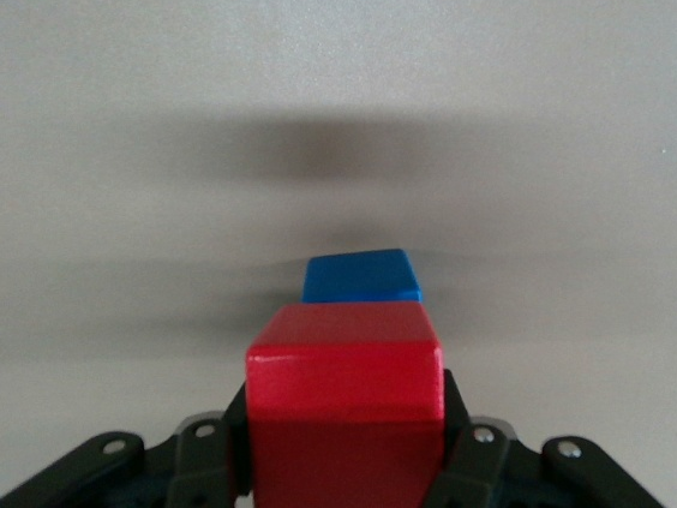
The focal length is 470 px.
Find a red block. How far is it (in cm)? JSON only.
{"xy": [345, 376], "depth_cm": 12.2}
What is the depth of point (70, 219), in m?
0.212
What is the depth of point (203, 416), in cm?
12.3
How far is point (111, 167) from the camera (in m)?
0.208
